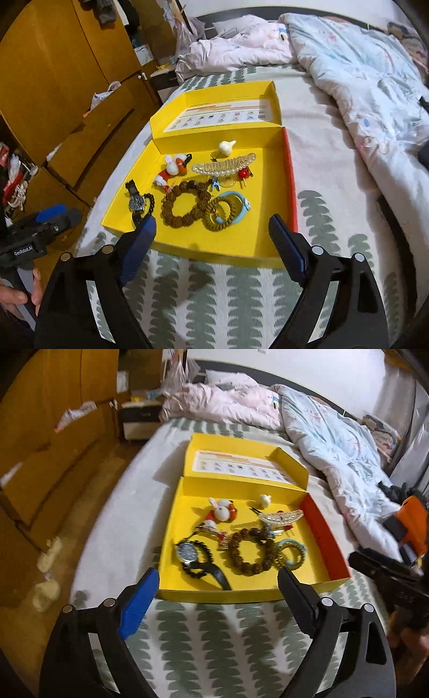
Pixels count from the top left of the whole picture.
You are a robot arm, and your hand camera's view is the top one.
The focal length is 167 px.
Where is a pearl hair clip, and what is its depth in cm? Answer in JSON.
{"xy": [225, 165], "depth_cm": 28.4}
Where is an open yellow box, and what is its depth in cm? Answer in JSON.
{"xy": [263, 193], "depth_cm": 26.8}
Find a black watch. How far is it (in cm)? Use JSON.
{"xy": [136, 202], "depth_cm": 31.8}
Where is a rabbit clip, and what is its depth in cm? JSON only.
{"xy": [174, 164], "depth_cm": 34.0}
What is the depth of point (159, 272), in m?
0.233
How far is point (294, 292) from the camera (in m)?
0.156
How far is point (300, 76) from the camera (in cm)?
55.9
